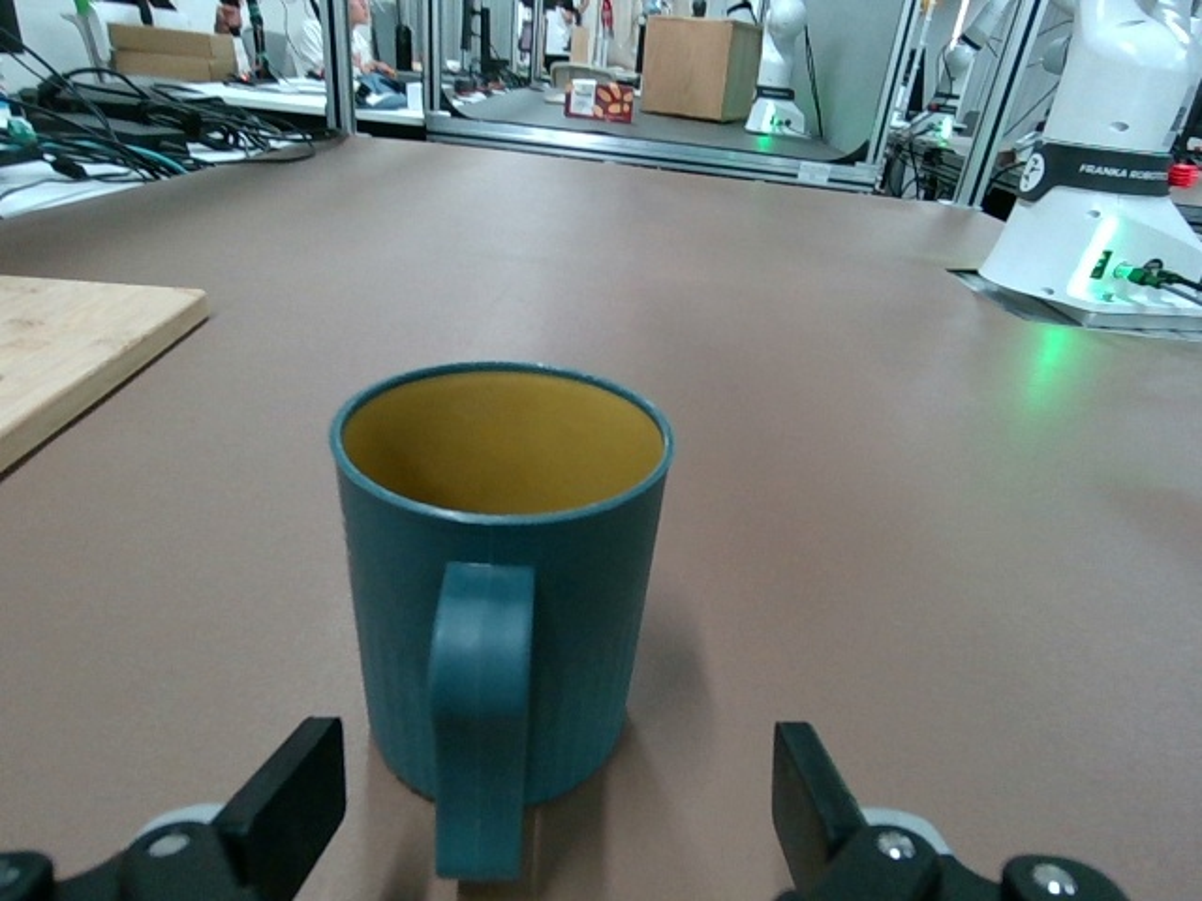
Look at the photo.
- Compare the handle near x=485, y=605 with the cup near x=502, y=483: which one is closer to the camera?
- The handle
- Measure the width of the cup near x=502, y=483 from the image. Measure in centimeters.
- Around 6.8 cm
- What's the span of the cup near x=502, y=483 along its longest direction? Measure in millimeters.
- Around 116 mm
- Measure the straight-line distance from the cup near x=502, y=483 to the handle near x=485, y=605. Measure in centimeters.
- Around 8.9 cm
